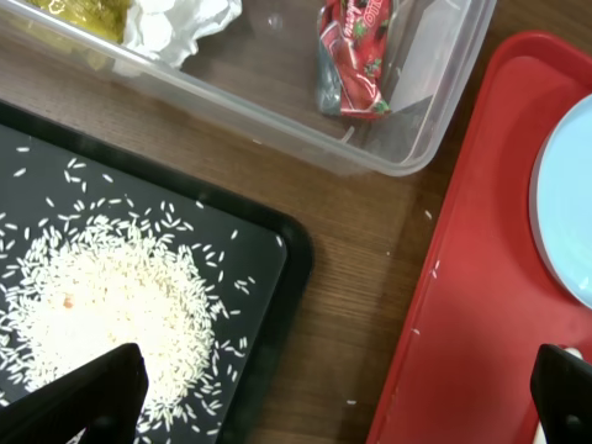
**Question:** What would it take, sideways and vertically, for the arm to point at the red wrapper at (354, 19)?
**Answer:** right by 0.008 metres and up by 0.077 metres

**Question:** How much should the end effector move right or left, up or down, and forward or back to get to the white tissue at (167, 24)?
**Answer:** left by 0.093 metres, up by 0.075 metres and forward by 0.166 metres

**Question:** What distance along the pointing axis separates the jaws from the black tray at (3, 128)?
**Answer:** 0.150 metres

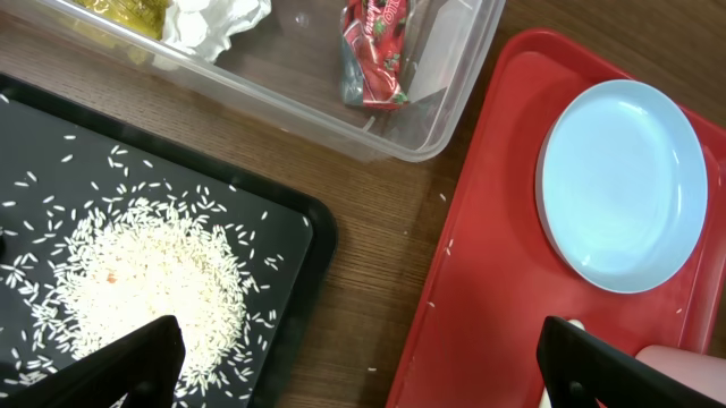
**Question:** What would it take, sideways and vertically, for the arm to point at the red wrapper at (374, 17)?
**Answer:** right by 0.008 metres and up by 0.077 metres

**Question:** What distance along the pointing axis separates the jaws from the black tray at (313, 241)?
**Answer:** 0.154 metres

